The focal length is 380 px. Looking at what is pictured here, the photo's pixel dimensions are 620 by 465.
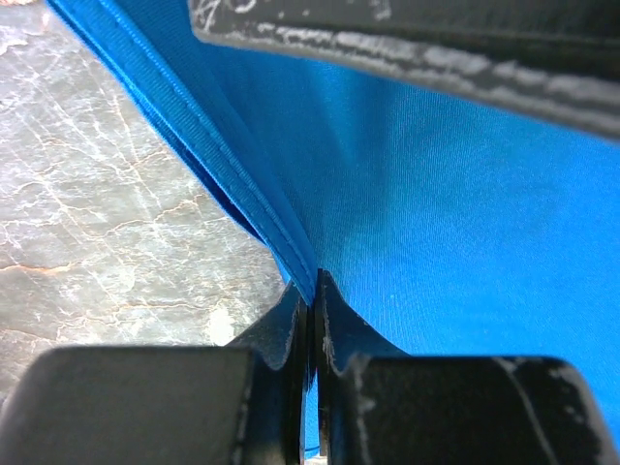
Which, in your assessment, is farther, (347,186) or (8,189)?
(8,189)

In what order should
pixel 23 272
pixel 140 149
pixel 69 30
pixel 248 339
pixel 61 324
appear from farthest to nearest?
pixel 61 324
pixel 23 272
pixel 140 149
pixel 69 30
pixel 248 339

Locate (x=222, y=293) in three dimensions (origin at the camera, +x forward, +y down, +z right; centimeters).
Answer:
(18.4, 2.9, -4.5)

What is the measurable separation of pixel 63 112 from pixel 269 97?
8.3 centimetres

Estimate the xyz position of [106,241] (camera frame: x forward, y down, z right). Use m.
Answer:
(0.178, 0.004, -0.099)

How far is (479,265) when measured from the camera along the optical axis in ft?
0.518

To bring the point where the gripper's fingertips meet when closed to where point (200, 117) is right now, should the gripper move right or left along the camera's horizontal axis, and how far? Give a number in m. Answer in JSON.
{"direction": "left", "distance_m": 0.030}

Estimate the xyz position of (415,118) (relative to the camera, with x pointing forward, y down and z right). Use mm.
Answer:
(127, -39, 33)

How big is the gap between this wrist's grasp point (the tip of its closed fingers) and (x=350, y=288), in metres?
0.031

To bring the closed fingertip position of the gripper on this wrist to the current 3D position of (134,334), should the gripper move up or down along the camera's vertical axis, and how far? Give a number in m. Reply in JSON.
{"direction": "down", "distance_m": 0.039}

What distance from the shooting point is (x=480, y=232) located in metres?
0.149

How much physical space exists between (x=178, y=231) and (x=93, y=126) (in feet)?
0.172

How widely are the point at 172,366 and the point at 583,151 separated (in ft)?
0.471

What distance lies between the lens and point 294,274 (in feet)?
0.413

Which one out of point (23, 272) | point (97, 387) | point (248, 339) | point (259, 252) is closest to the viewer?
point (97, 387)

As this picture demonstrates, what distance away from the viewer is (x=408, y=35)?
4.0 cm

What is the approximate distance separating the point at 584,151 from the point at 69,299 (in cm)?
24.8

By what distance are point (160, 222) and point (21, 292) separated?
0.112 meters

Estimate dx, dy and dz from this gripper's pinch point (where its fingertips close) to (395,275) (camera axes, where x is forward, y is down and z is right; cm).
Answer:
(1.8, 0.0, 3.7)

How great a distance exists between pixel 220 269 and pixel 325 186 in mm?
66

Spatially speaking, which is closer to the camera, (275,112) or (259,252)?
(275,112)

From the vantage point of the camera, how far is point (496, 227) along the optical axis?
147mm

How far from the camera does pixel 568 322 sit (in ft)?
0.548

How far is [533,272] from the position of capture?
0.156 meters

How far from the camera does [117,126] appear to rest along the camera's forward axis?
0.469ft

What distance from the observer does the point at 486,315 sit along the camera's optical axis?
17.2 centimetres

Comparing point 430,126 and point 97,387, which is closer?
point 97,387
